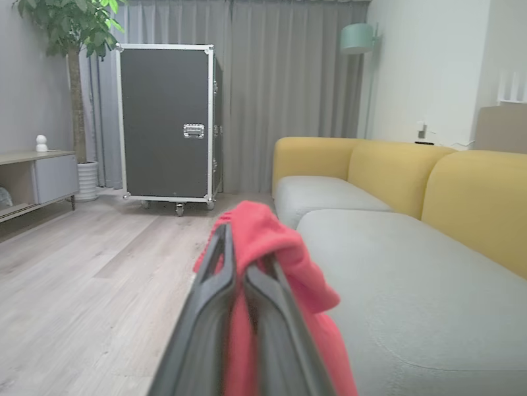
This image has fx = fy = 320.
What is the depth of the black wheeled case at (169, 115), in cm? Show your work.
True span ~ 115.6 cm
Endpoints: (167, 44), (172, 202)
Span in pixels = sqrt((172 - 167)**2 + (202 - 44)**2) = 158 px
Depth = focal length * true span / span in pixels = 320 * 115.6 / 158 = 234.1 cm
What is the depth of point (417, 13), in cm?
222.4
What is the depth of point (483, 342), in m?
0.60
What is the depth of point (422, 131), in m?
2.12
